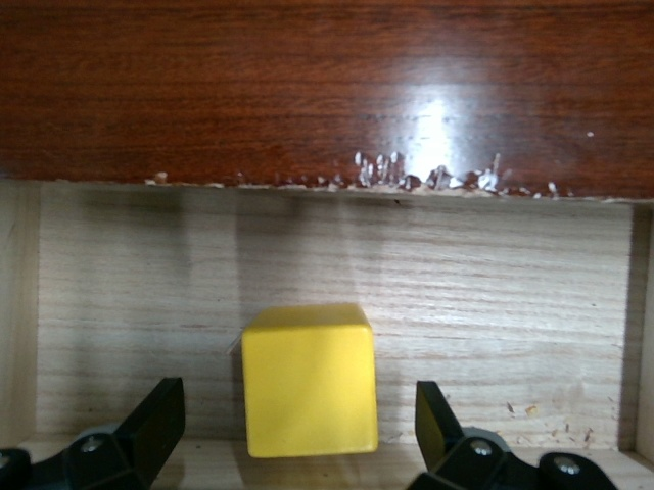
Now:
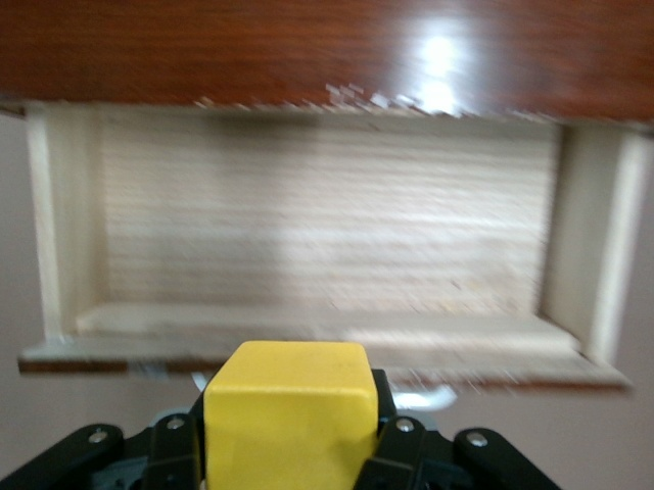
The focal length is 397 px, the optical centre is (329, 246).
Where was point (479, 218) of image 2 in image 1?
[538, 320]
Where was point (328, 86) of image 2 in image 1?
[353, 156]
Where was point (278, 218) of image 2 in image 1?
hidden
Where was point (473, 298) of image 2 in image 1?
[534, 427]
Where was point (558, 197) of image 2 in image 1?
[639, 291]
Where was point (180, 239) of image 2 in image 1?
[138, 349]
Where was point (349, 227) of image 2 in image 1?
hidden
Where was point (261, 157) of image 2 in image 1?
[250, 241]
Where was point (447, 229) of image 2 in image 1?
[496, 334]
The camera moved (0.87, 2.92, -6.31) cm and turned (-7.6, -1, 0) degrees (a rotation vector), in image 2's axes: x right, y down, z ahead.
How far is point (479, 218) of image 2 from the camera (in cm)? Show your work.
Same point in image 1: (538, 320)
Lens distortion: small
With the camera's turn undone = (538, 320) rotated by (7.6, 1, 0) degrees = (544, 267)
Shift in x = 544 - 479 = 65 px
Pixels from centre = 544 - 329 = 215 px
Depth = (focal length × move right - pixels from centre × move ahead) / shift = (397 × 0.87 - 215 × (-6.31)) / 65 = (345.39 - (-1356.65)) / 65 = 1702.04 / 65 = 26.2 cm
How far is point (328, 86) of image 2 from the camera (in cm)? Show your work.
Same point in image 1: (353, 156)
Lens distortion: small
With the camera's turn undone = (353, 156) rotated by (7.6, 1, 0) degrees = (361, 98)
Shift in x = 361 - 328 = 33 px
Pixels from centre = 361 - 329 = 32 px
Depth = (focal length × move right - pixels from centre × move ahead) / shift = (397 × 0.87 - 32 × (-6.31)) / 33 = (345.39 - (-201.92)) / 33 = 547.31 / 33 = 16.6 cm
